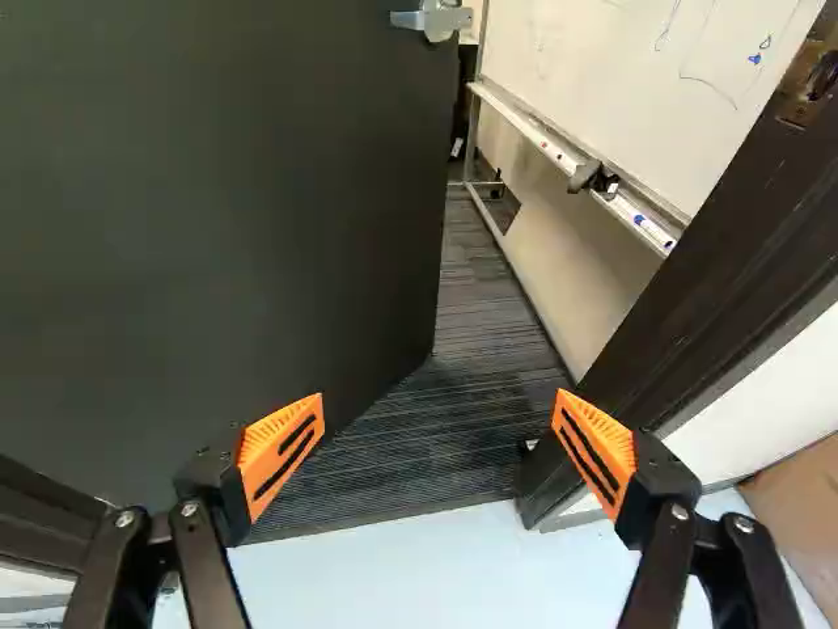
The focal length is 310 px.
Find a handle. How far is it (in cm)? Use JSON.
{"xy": [432, 20], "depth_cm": 47.6}
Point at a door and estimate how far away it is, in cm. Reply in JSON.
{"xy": [224, 211], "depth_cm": 45.3}
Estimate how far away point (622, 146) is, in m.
0.81
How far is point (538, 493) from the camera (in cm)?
73.2
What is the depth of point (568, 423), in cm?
16.7
